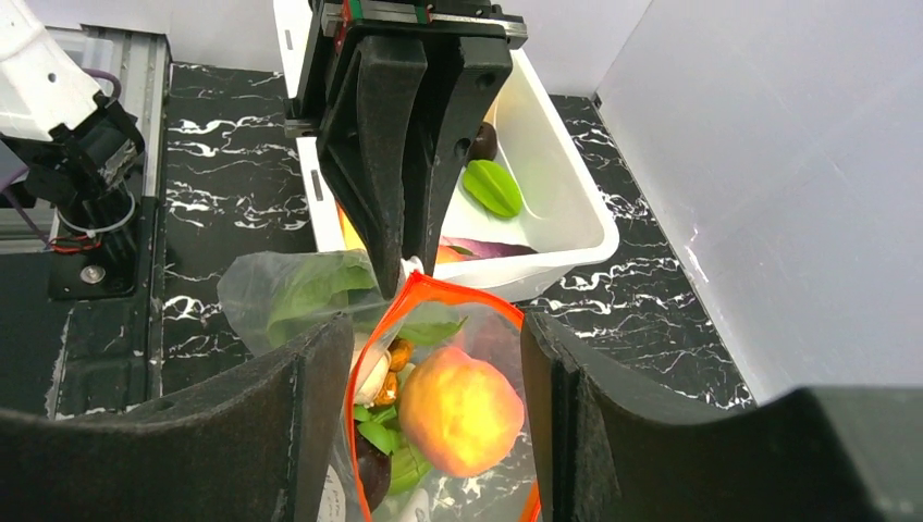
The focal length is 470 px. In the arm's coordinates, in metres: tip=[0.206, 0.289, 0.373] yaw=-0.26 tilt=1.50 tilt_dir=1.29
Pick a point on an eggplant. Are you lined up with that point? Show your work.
Eggplant: pixel (373, 461)
Where the gripper would land if it went straight down: (330, 502)
Gap right in the image ≈ 0.008 m
Gap up in the image ≈ -0.006 m (measured in the arm's xy plane; from this camera angle, the point appears above the landing spot)
Image right, in the arm's axes = (cos(yaw), sin(yaw)) = (cos(-0.26), sin(-0.26)) = (0.966, -0.257)
Image up, in the arm's axes = (-sin(yaw), cos(yaw)) = (0.257, 0.966)
Move = gap right * image right + gap up * image up = 0.008 * (0.966, -0.257) + (-0.006) * (0.257, 0.966) = (0.006, -0.008) m
Target = tip + move = (0.206, 0.289) + (0.006, -0.008) = (0.212, 0.281) m
Length of the move = sqrt(0.006^2 + (-0.008)^2) = 0.010 m
Lined up (within 0.02 m)? 0.010 < 0.02, so yes
